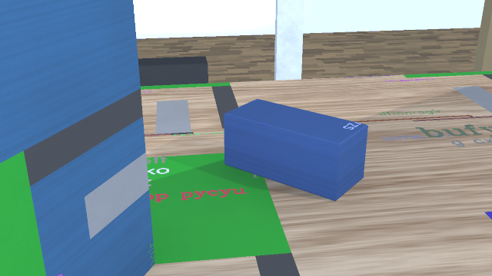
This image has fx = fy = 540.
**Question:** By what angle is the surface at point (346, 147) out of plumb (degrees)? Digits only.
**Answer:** 0

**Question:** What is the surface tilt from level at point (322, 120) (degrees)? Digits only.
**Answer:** 0

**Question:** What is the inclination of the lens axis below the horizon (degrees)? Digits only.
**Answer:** 23

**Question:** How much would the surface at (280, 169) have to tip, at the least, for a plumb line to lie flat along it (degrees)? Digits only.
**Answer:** 0

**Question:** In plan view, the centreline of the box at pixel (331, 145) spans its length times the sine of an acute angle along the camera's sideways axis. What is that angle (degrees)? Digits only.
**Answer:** 53

